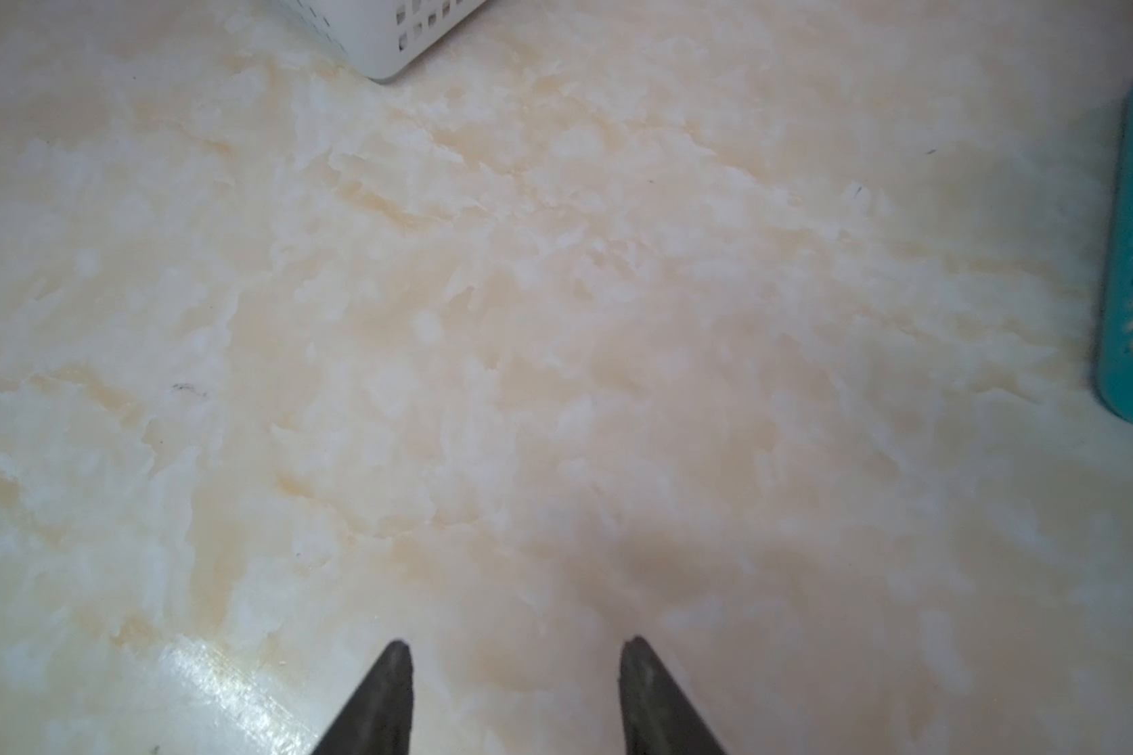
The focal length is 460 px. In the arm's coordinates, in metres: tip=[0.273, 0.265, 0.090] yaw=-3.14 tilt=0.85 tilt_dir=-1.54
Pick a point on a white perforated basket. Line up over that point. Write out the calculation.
White perforated basket: pixel (378, 32)
Spot straight below the gripper: (514, 636)
Gap right in the picture ≈ -0.064 m
Gap up in the picture ≈ 0.251 m
Picture right, in the arm's axes = (cos(yaw), sin(yaw)) = (cos(-3.14), sin(-3.14)) = (-1.000, -0.002)
Picture up, in the arm's axes = (-sin(yaw), cos(yaw)) = (0.002, -1.000)
Move = gap right · picture right + gap up · picture up = -0.064 · (-1.000, -0.002) + 0.251 · (0.002, -1.000) = (0.065, -0.251) m
Target = tip + move = (0.273, 0.265) + (0.065, -0.251) = (0.338, 0.014) m
Distance to move = √(0.065² + (-0.251)²) = 0.259 m
Already lined up (within 0.02 m)? 0.259 ≥ 0.02, so no
